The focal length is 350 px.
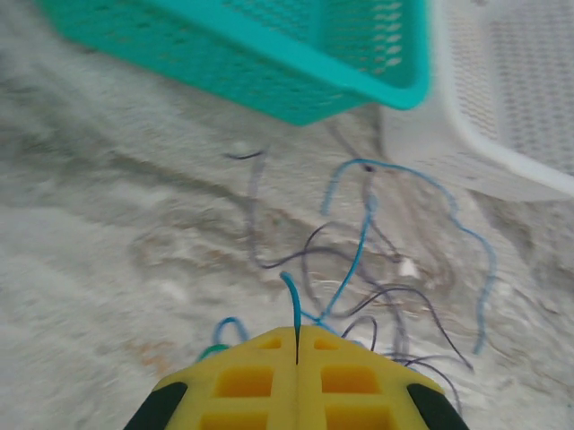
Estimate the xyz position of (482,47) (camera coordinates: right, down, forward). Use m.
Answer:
(0.254, -0.224, 0.464)

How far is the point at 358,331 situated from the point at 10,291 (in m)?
0.22

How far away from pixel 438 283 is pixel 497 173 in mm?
109

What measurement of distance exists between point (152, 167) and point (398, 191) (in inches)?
8.53

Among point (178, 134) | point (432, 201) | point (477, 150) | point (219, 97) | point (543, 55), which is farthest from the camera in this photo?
point (543, 55)

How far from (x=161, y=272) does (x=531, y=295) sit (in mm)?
382

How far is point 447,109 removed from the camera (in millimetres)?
218

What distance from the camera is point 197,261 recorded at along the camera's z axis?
0.754 feet

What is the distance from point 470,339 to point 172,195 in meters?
0.29

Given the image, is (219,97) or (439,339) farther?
(439,339)

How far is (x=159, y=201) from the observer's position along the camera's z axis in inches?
9.03

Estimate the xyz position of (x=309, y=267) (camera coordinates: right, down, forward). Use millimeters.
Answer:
(14, 39, 266)

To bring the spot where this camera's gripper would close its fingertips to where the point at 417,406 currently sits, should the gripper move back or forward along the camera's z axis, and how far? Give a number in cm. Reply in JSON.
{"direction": "back", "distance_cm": 3.7}

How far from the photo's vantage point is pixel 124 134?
23.1cm

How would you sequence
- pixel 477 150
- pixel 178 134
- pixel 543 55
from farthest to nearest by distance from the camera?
pixel 543 55, pixel 178 134, pixel 477 150

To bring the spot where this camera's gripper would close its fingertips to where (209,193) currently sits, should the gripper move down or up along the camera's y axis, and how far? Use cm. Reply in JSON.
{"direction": "up", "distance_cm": 5.0}

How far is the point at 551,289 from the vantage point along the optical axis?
39.9 centimetres

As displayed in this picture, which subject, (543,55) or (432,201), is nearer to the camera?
(432,201)

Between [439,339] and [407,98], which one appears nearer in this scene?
[407,98]

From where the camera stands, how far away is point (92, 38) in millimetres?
217

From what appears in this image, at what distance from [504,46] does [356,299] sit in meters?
0.40

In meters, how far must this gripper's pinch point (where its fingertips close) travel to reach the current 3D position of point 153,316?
0.15

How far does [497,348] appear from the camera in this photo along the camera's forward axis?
334 mm

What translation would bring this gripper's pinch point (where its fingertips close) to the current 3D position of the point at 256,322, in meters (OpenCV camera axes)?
(-0.024, 0.037, 0.144)

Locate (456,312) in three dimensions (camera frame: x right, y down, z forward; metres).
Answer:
(0.152, 0.089, 0.322)

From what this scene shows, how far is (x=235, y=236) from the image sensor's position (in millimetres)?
246

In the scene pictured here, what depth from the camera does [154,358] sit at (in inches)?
8.01
